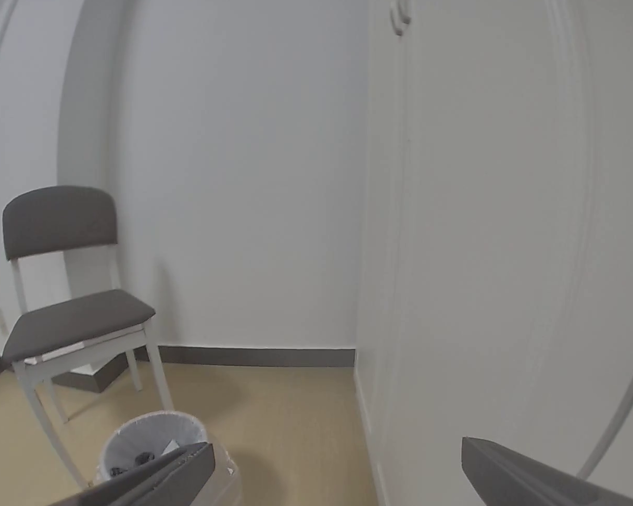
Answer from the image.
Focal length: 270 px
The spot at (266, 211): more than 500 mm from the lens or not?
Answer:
yes
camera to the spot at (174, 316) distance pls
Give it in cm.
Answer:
roughly 110.2 cm
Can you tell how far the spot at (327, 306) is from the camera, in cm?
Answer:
roughly 109.3 cm
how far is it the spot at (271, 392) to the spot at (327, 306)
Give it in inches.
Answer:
roughly 16.2 in
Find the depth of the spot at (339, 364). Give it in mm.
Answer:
roughly 1125 mm
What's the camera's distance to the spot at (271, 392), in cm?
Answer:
roughly 94.4 cm
